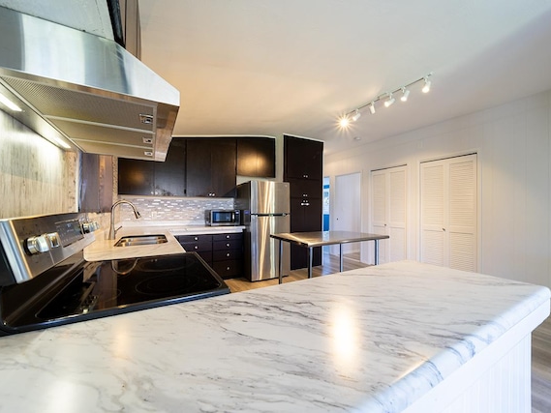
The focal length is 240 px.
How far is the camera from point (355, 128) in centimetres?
390

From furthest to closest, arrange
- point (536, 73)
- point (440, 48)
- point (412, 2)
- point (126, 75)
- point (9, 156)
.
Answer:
point (536, 73), point (440, 48), point (412, 2), point (9, 156), point (126, 75)

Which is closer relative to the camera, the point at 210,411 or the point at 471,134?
the point at 210,411

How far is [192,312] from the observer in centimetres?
60

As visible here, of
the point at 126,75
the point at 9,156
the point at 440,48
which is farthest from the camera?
the point at 440,48

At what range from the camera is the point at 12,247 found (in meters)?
0.47

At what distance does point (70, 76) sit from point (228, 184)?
3.50m

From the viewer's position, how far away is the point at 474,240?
10.9 ft

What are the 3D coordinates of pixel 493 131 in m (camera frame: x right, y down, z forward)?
(2.86, -0.99, 3.12)

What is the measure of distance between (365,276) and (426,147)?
3831 mm

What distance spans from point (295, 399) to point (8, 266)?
0.59 metres

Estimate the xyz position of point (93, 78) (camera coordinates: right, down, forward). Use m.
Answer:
(-0.43, -0.30, 0.55)

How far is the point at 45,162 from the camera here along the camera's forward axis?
987 mm

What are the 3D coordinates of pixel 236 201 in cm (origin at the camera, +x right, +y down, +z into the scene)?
(-68, -9, 409)

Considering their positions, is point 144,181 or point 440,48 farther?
point 144,181

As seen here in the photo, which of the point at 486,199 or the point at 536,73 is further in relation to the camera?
the point at 486,199

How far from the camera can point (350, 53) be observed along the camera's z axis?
1938 mm

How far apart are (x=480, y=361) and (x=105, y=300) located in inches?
37.2

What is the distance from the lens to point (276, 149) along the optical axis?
425cm

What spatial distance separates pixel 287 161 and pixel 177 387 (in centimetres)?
398

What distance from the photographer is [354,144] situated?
4.96 meters

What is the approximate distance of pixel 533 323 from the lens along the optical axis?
2.28ft

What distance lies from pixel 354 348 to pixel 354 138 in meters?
4.57
